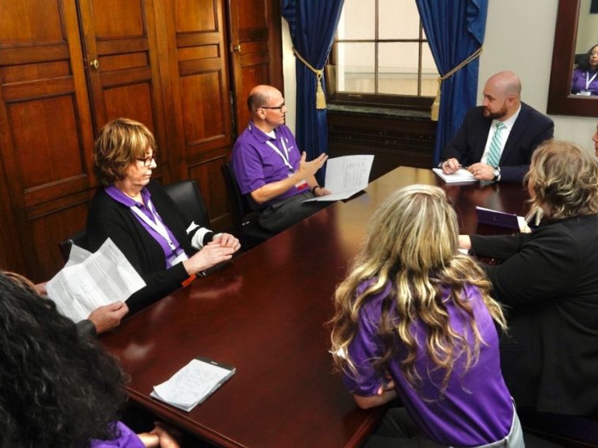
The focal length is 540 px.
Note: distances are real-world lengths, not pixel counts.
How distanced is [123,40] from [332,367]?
2.54 m

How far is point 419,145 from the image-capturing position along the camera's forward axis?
4137mm

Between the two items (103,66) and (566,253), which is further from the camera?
(103,66)

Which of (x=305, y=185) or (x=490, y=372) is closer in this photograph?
(x=490, y=372)

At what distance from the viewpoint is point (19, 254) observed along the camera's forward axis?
9.35ft

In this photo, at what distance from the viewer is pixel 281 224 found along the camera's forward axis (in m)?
2.88

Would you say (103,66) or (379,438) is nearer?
(379,438)

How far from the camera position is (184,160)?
3.72 metres

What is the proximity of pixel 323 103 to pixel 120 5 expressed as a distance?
1.76 m

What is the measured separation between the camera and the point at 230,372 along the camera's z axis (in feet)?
4.40

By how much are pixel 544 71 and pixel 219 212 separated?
2439 mm

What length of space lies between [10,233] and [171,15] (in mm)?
1658

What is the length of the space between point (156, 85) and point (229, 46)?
728 millimetres

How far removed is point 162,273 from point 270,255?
0.40 meters

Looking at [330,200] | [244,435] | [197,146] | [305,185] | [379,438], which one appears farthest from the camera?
[197,146]

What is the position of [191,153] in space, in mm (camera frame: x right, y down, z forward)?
(-742, -489, 3764)

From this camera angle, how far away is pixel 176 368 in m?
1.38

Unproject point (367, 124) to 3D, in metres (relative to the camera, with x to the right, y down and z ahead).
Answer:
(0.54, -0.79, 4.32)

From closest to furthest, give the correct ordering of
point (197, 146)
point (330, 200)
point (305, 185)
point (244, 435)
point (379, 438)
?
point (244, 435) → point (379, 438) → point (330, 200) → point (305, 185) → point (197, 146)

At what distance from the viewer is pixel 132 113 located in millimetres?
3304

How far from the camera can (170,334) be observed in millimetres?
1523

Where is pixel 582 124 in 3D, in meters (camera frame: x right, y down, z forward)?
(1.79, -0.63, 3.45)

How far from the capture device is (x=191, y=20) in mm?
3571
